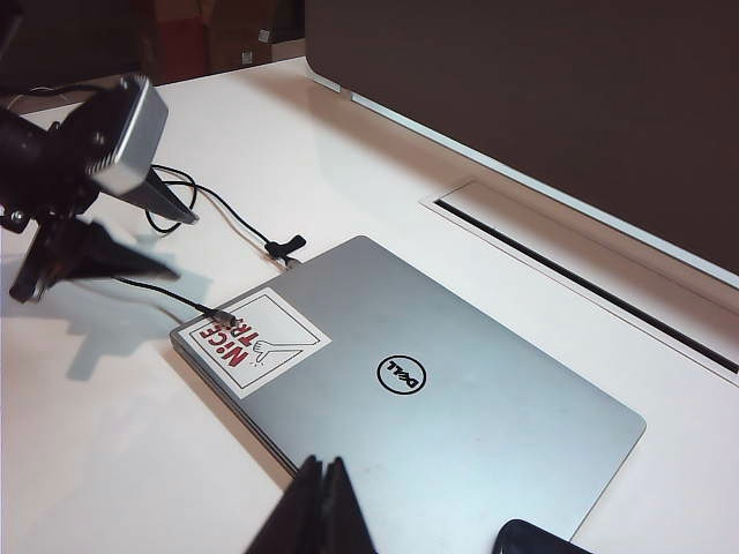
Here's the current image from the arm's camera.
Measured from the camera's view, what's the offset of the Dell logo at x=401, y=374 from the silver Dell laptop at x=463, y=432 in left/right, up/down and forward/back? Answer in cm. left: 4.4 / up: 3.6 / forward: 3.5
is the Dell logo less than 7 centimetres across
True or false? True.
